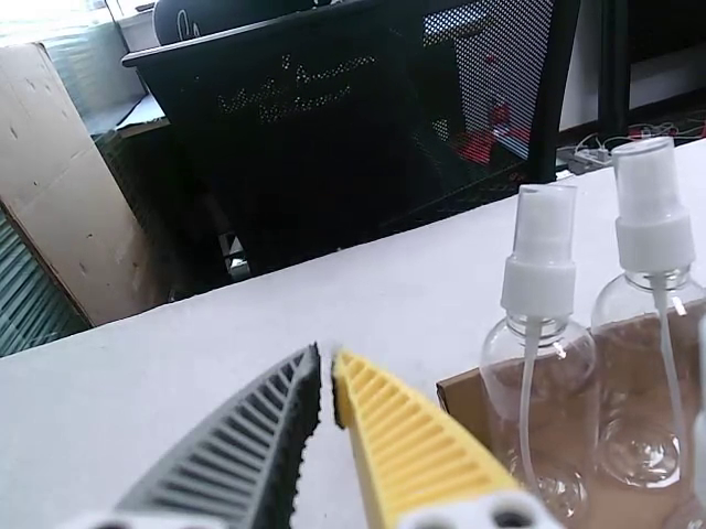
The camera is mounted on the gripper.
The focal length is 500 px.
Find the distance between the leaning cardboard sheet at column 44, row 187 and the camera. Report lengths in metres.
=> Approx. 1.071 m
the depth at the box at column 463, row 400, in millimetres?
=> Approx. 237 mm
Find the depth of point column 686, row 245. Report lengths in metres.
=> Approx. 0.169 m
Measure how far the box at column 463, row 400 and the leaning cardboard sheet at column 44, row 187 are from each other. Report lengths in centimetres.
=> Approx. 112.3 cm
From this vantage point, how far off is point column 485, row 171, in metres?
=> Approx. 0.681 m
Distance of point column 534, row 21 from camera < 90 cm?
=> Yes
